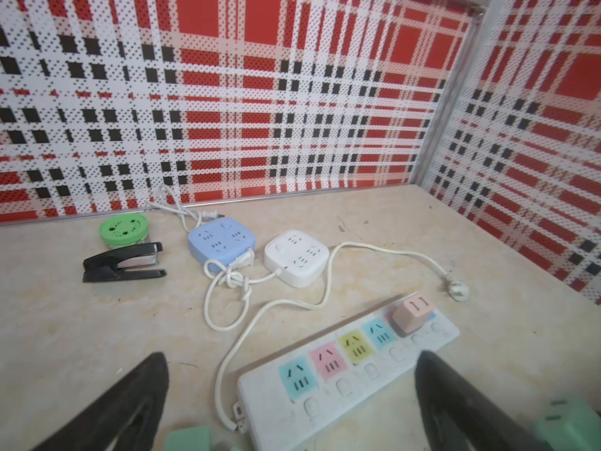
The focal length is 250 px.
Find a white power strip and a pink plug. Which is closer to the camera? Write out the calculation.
White power strip: at (312, 384), depth ≈ 27.7 cm
Pink plug: at (414, 311), depth ≈ 31.4 cm
Depths: 27.7 < 31.4
Answer: white power strip
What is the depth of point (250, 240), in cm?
45.3
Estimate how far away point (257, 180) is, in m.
0.676
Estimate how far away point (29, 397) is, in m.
0.262
